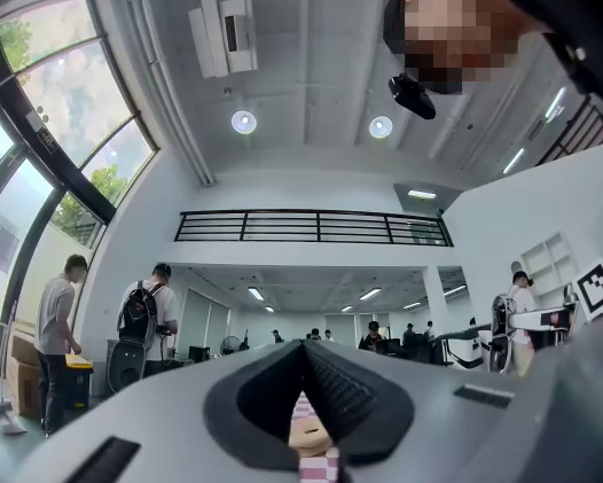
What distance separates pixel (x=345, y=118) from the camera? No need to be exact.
4.26 m
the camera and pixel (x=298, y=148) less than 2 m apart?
No
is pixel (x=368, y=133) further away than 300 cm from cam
Yes
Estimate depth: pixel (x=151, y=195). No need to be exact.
2.69 m
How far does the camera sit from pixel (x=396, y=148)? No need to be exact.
4.86 m
